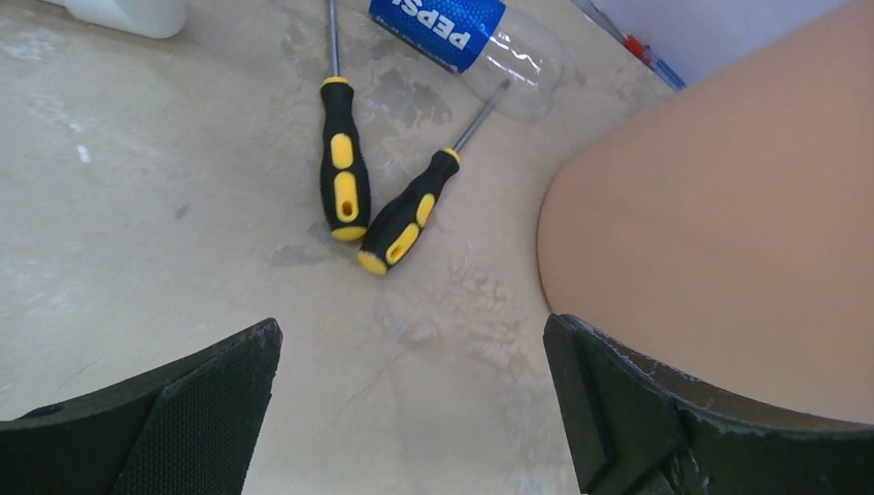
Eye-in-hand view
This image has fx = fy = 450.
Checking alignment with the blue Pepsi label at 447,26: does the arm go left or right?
Right.

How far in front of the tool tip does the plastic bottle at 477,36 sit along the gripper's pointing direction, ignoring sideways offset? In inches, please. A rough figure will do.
8 inches.

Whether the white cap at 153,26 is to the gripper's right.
No.

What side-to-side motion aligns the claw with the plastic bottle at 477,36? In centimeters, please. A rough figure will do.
3 centimeters right.

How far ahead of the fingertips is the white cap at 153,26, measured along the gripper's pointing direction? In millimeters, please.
161 millimeters.

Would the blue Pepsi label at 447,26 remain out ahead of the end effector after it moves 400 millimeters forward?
No.

